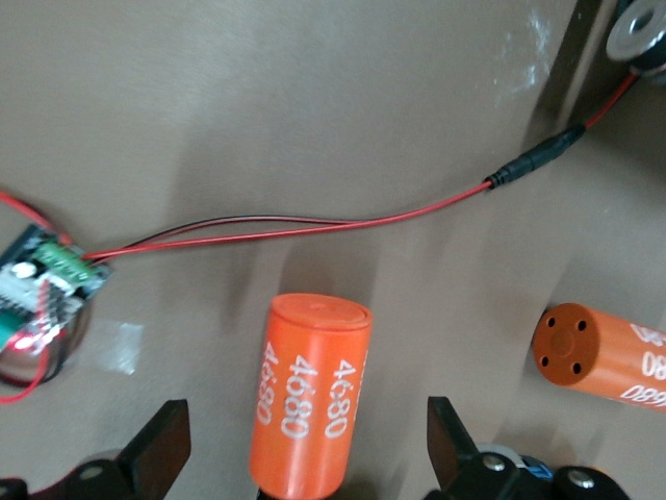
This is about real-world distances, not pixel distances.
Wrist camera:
the spot at pixel (259,257) ↔ the spot at pixel (182,357) distance - 6.1 cm
viewer distance to the spot at pixel (235,158) - 18.3 cm
viewer distance to the spot at pixel (410,361) - 22.0 cm
depth reading for the spot at pixel (648,133) - 22.8 cm
the spot at pixel (104,53) depth (from camera) - 16.4 cm
line length the spot at pixel (80,397) to the spot at pixel (104,53) - 15.2 cm
the spot at pixel (259,257) depth - 19.3 cm
the spot at pixel (80,397) z distance from camera - 18.5 cm
